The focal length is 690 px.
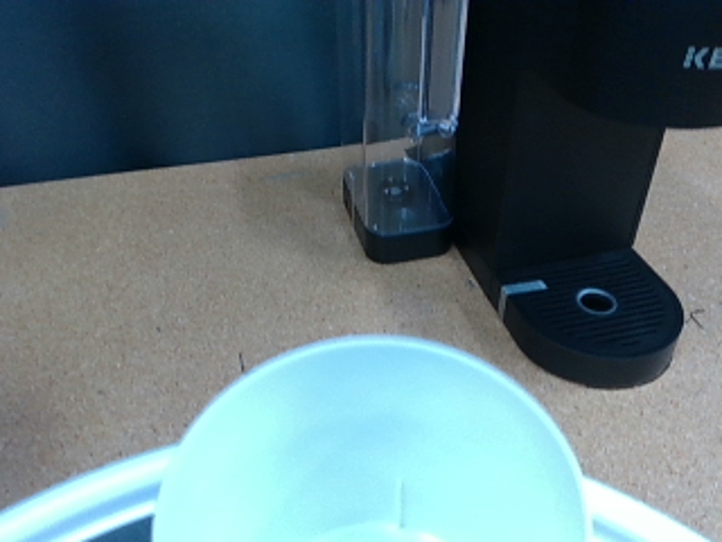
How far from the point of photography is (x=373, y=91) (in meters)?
0.49

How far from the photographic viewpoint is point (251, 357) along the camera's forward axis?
19.57 inches

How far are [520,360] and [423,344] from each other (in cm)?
36.7

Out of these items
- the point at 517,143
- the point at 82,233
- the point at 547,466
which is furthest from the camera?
the point at 82,233

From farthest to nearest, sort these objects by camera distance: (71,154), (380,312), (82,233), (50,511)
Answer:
(71,154) > (82,233) > (380,312) > (50,511)

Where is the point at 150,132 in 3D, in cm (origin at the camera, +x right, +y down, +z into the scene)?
(-22.2, -13.8, 69.5)

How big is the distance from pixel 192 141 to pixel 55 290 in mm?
223

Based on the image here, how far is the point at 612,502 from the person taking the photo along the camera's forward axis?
19.2cm

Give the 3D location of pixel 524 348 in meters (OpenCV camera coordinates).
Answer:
(0.109, 0.056, 0.495)

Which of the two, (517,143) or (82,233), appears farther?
(82,233)

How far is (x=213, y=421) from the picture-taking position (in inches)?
5.19

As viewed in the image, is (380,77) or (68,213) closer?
(380,77)

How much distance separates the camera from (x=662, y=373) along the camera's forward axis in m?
0.48

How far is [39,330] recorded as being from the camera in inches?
20.49

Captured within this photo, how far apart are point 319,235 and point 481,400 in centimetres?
48.1

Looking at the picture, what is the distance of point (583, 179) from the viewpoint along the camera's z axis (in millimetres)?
491

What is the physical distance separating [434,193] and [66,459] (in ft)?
1.06

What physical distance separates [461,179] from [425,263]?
0.254 feet

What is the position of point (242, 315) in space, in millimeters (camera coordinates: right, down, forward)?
(-100, 34, 533)

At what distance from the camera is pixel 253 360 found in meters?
0.49

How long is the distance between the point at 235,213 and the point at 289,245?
0.07 meters

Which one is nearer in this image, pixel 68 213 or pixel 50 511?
pixel 50 511

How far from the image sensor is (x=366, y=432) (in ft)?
0.53
